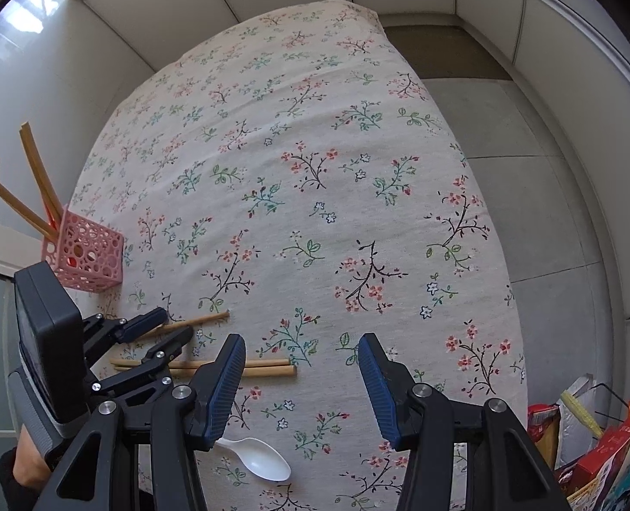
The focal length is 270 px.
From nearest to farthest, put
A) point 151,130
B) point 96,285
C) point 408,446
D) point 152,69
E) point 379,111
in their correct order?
point 408,446, point 379,111, point 96,285, point 151,130, point 152,69

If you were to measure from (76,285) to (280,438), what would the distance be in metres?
0.305

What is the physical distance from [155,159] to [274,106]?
192mm

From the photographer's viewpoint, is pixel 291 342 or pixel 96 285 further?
pixel 96 285

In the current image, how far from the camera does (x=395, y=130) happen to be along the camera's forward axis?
224mm

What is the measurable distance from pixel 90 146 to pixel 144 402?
0.764 m

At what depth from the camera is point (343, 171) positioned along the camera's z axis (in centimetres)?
22.7

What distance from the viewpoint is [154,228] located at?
0.898 feet

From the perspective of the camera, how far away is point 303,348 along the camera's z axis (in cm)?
19.7

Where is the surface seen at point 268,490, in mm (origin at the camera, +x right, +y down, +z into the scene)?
(-39, 210, 167)

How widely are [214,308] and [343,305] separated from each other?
0.116 meters

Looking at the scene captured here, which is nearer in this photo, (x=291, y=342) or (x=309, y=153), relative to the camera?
(x=291, y=342)

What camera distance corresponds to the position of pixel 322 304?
20.3cm

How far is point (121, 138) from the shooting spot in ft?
1.248

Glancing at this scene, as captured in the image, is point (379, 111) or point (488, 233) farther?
point (379, 111)

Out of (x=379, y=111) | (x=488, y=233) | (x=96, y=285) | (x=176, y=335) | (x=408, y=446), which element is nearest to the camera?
(x=408, y=446)

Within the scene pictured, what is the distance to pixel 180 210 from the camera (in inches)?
10.56

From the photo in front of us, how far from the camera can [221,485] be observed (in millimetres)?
175

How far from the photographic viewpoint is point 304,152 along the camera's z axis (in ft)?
0.797

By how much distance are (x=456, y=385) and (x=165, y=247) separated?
30.8 centimetres

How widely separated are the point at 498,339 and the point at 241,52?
51.8 centimetres

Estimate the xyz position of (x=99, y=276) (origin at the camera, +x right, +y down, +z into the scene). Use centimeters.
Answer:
(-25.1, 2.0, 23.4)

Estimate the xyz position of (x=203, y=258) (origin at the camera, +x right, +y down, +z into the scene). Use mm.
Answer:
(-108, 2, 242)
